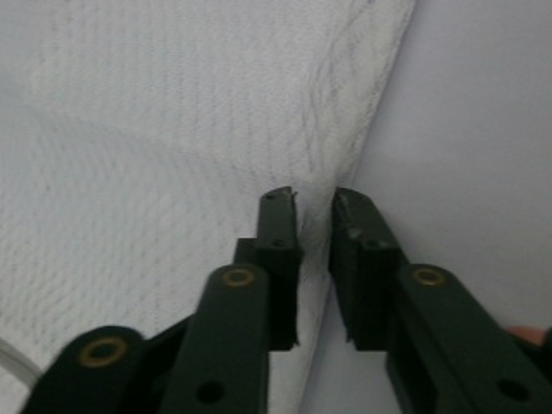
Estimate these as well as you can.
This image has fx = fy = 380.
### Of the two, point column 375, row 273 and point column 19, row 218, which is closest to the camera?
Point column 375, row 273 is nearer.

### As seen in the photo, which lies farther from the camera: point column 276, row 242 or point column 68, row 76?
Point column 68, row 76 is farther.

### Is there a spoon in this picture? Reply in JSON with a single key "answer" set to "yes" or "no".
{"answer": "no"}

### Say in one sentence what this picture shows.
A black two-fingered gripper is positioned at the edge of a white textured cloth lying on a pale, smooth surface.

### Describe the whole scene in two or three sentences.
A white cloth with a fine textured weave covers the left side of the view, and its edge runs at a slant next to a plain, pale surface on the right. Two black gripper fingers with brass-coloured rings reach up from the bottom, one on either side of the cloth's edge. A bit of something orange shows at the lower right, and a curved grey strip is at the lower left.

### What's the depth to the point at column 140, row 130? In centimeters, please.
The point at column 140, row 130 sits about 15.0 cm away.

